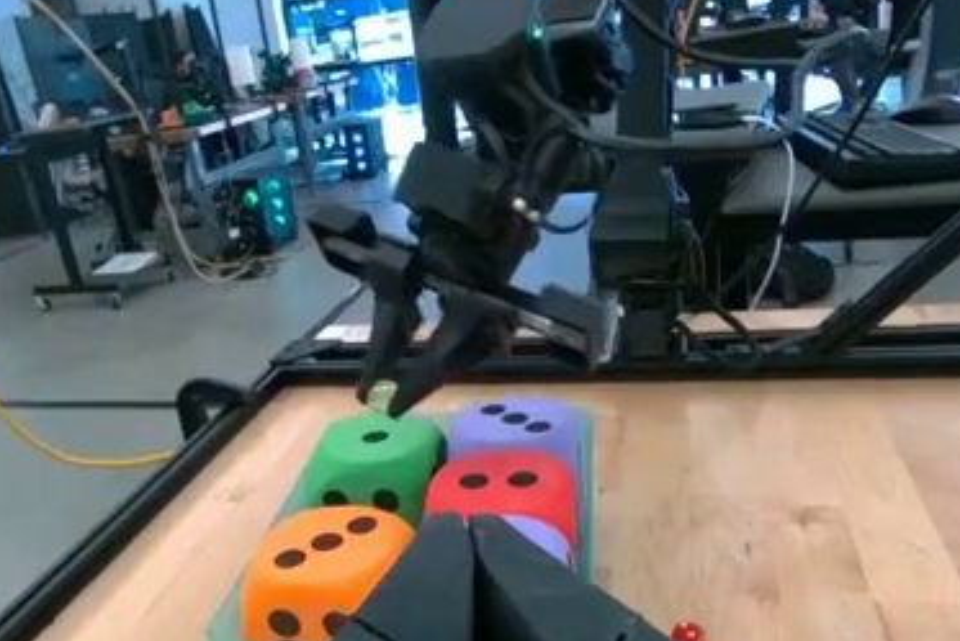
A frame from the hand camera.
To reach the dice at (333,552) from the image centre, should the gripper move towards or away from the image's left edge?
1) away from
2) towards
2

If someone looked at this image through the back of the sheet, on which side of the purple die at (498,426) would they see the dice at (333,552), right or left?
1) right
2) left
1

